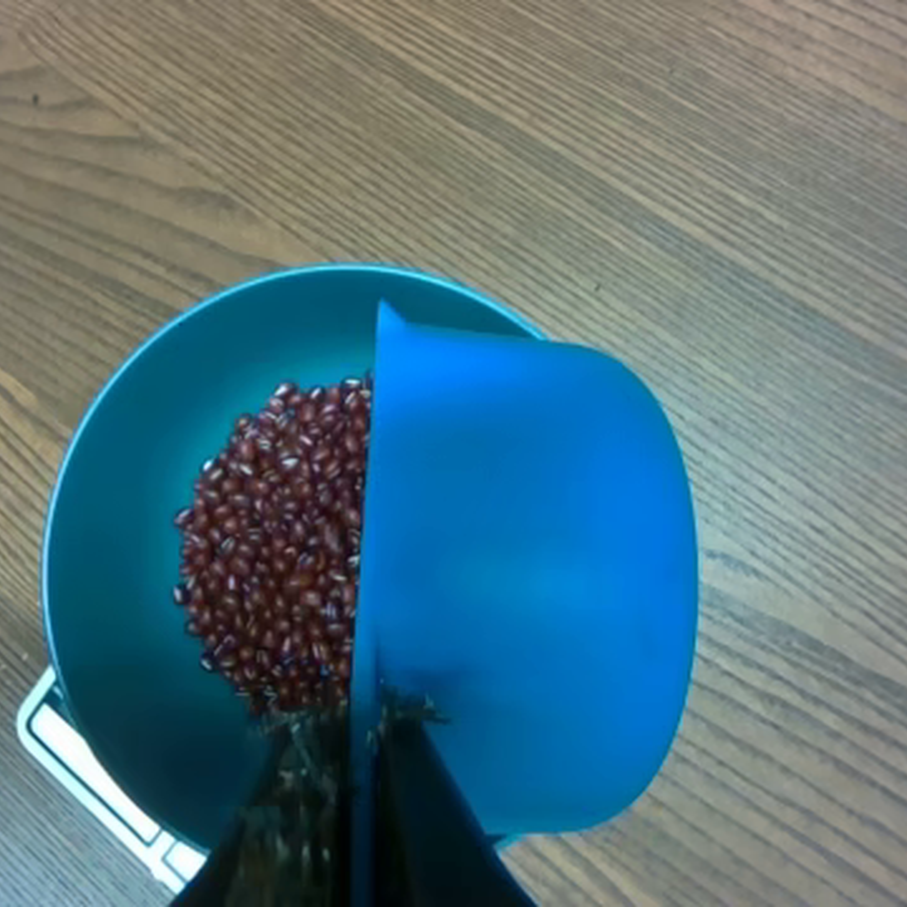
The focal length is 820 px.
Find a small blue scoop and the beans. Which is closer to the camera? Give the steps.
Small blue scoop: pixel (545, 580), depth ≈ 10.3 cm
Beans: pixel (293, 545), depth ≈ 27.1 cm
Comparison: 10.3 < 27.1
Answer: small blue scoop
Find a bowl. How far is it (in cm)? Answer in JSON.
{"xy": [119, 555], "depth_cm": 26.1}
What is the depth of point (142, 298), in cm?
34.9
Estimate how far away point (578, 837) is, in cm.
29.8
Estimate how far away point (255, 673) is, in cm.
27.2
